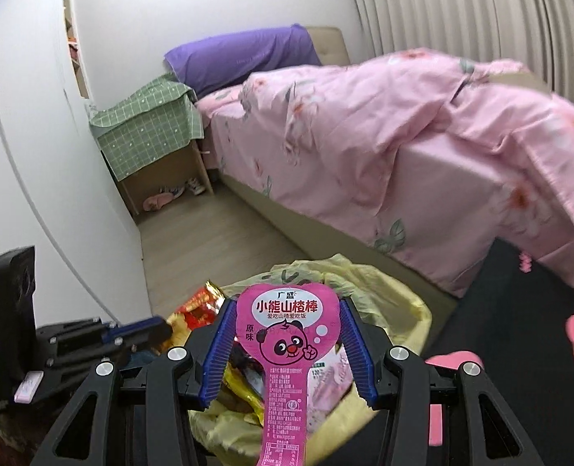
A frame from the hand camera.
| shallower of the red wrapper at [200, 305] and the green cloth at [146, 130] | the red wrapper |
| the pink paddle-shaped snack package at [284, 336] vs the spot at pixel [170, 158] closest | the pink paddle-shaped snack package at [284, 336] |
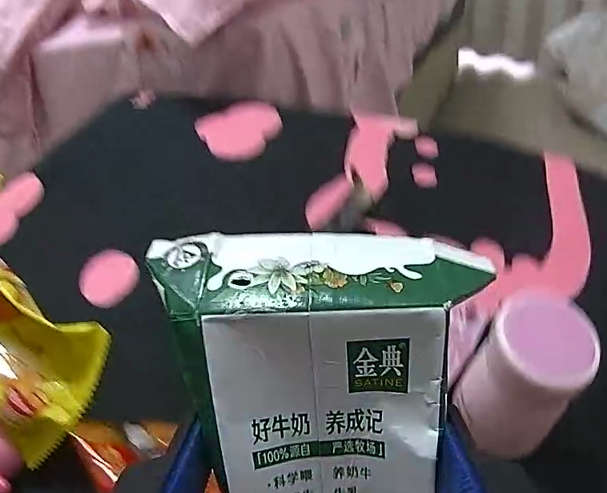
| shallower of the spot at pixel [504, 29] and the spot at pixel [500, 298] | the spot at pixel [500, 298] |
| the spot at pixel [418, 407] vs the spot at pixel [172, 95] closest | the spot at pixel [418, 407] |
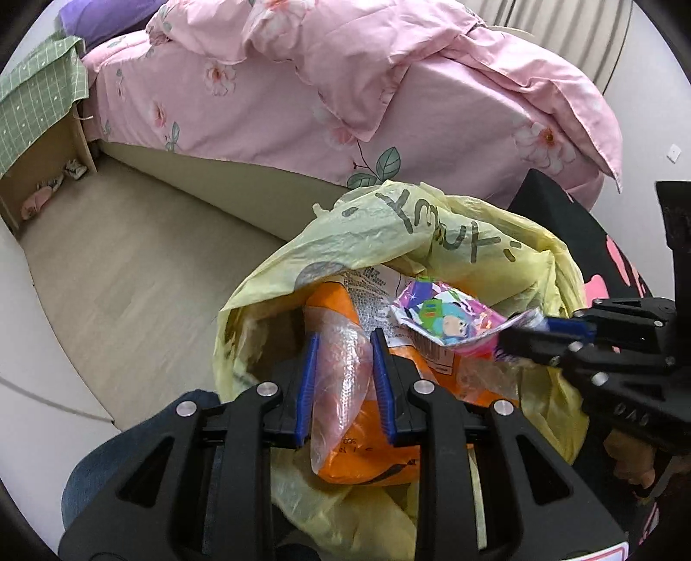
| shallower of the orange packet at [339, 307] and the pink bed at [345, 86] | the orange packet |
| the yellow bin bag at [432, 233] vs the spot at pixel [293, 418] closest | the spot at pixel [293, 418] |
